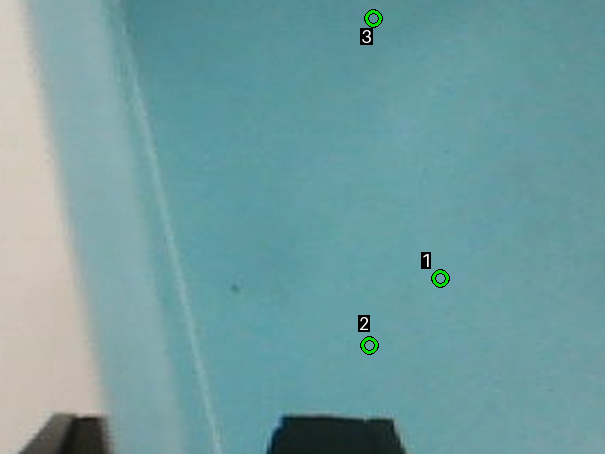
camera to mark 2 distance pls 198 millimeters
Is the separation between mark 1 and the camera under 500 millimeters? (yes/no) yes
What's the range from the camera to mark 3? 191 millimeters
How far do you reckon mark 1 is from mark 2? 18 millimeters
